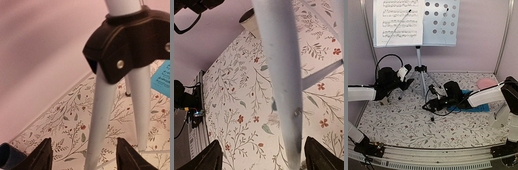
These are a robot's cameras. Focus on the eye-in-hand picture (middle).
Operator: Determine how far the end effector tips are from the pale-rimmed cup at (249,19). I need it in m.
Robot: About 0.314 m from the pale-rimmed cup at (249,19).
